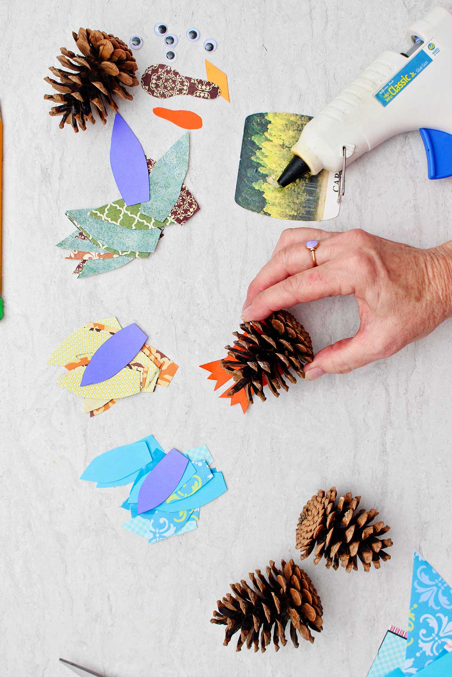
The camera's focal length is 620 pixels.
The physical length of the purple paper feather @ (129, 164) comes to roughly 0.076 m.
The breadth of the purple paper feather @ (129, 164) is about 0.029 m.
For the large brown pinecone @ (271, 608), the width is 0.062 m.
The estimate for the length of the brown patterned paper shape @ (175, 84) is 0.066 m.
